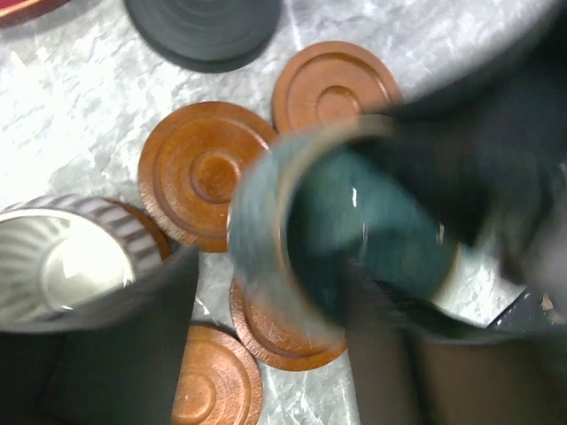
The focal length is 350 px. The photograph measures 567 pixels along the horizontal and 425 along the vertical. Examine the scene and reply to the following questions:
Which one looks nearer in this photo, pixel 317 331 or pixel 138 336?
pixel 138 336

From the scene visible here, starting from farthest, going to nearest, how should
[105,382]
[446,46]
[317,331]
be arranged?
1. [446,46]
2. [317,331]
3. [105,382]

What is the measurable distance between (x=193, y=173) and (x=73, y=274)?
10.3cm

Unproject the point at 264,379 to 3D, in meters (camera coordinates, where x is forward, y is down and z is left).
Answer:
(0.268, 0.128, 0.014)

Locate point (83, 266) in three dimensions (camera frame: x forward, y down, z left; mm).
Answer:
(226, 34, 131)

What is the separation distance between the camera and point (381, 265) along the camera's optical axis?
16.9 cm

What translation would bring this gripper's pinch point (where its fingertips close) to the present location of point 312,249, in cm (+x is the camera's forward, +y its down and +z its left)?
(4.0, 0.1, -2.2)

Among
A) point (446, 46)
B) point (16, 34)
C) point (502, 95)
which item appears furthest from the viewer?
point (446, 46)

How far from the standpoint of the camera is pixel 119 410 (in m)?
0.080

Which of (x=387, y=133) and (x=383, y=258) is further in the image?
(x=383, y=258)

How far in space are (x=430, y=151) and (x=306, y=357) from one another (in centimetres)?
20.5

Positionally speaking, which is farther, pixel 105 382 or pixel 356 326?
pixel 356 326

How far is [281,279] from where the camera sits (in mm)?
127

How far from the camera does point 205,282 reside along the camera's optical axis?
0.258 m

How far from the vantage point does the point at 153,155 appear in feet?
0.786

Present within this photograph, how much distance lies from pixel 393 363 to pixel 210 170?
0.204 m

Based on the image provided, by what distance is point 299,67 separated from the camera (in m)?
0.264

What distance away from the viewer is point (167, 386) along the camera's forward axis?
0.111 m

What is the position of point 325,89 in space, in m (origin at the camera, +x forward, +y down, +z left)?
(0.273, -0.098, -0.034)

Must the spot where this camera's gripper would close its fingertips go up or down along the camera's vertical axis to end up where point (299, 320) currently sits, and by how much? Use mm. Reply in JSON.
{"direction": "down", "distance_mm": 23}

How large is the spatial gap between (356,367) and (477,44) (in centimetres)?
32.7

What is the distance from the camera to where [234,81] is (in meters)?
0.263

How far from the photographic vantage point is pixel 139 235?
0.191 m

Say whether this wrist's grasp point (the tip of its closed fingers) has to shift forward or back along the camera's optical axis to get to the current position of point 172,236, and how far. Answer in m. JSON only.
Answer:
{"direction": "forward", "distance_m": 0.094}

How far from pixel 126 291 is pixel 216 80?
0.677ft

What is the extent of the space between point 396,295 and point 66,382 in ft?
0.251

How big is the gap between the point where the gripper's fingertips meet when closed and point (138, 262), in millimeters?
71
